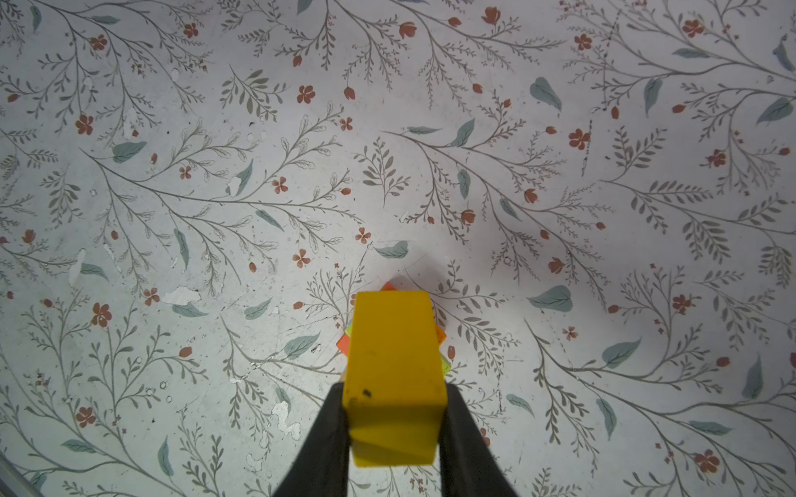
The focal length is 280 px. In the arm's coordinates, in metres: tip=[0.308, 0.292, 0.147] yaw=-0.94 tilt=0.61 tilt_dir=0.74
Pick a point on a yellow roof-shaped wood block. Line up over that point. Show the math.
Yellow roof-shaped wood block: at (394, 394)
Going straight down, the gripper lands at: (392, 400)
Gap right in the picture ~ 0.001 m
Gap up in the picture ~ 0.009 m
Picture right, in the arm's axes = (cos(yaw), sin(yaw)) = (cos(-0.94), sin(-0.94)) = (0.590, -0.808)
Picture up, in the arm's axes = (-sin(yaw), cos(yaw)) = (0.808, 0.590)
Move = gap right * picture right + gap up * picture up = 0.001 * (0.590, -0.808) + 0.009 * (0.808, 0.590) = (0.008, 0.005) m
Target = tip + move = (0.308, 0.292) + (0.008, 0.005) = (0.316, 0.297) m
Length of the move = sqrt(0.008**2 + 0.005**2) = 0.009 m
Lined up before moving (within 0.02 m)? 0.009 < 0.02, so yes
